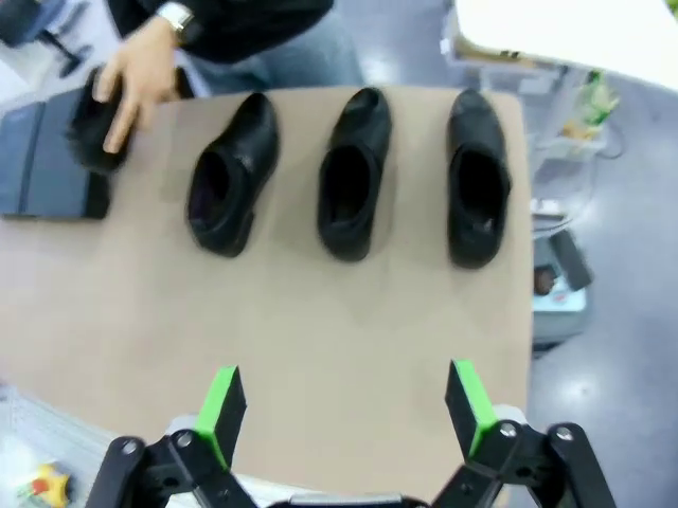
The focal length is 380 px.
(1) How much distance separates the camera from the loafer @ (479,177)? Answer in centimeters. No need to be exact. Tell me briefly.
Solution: The loafer @ (479,177) sits 45 cm from the camera.
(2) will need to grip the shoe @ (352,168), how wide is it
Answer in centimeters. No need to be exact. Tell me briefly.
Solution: The real-world width of the shoe @ (352,168) is close to 7 cm.
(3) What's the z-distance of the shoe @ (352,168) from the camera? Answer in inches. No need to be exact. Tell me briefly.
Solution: The camera is separated from the shoe @ (352,168) by 19 in.
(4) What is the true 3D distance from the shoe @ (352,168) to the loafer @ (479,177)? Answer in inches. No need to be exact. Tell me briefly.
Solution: The vector from the shoe @ (352,168) to the loafer @ (479,177) has a length of 6 in.
